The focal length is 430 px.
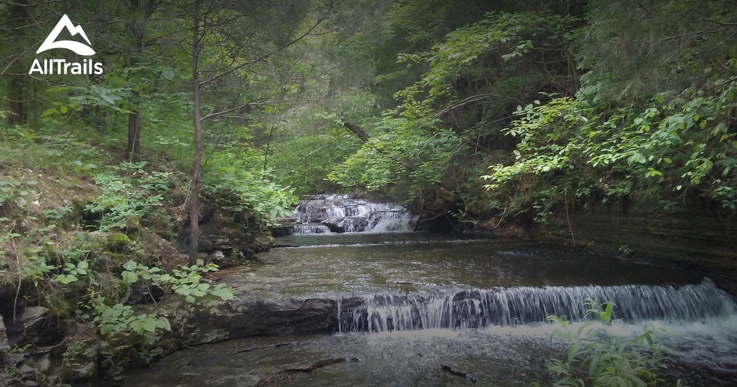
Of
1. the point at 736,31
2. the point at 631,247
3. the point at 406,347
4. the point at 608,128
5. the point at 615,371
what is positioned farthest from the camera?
the point at 631,247

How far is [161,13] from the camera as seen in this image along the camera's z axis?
22.0 feet

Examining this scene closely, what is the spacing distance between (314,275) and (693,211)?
24.9ft

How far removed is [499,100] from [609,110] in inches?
215

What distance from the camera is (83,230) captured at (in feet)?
18.7

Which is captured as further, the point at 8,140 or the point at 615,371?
the point at 8,140

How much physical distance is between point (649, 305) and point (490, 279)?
2.59 metres

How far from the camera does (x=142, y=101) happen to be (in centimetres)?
667

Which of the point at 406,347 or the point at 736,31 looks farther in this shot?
the point at 406,347

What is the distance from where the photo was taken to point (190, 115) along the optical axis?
8.70m

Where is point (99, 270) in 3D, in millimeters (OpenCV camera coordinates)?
(-3335, 957, 5355)

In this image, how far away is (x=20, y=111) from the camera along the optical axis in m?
7.38

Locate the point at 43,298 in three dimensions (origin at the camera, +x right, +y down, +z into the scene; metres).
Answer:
(-3.46, 1.11, 4.59)

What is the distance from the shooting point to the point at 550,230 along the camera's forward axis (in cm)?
1278

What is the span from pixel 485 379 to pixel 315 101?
5.25 m

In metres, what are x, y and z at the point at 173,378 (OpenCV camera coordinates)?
(-2.25, 2.13, 4.97)

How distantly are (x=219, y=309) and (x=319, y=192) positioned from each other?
1112 cm

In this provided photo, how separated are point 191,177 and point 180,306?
2993 millimetres

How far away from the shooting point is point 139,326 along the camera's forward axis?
178 inches

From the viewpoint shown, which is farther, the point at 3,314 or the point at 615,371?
the point at 3,314

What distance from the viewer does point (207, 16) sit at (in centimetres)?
691

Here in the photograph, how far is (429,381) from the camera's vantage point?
195 inches

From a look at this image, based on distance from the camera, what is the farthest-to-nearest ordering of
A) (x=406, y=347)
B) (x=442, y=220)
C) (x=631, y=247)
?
(x=442, y=220) → (x=631, y=247) → (x=406, y=347)
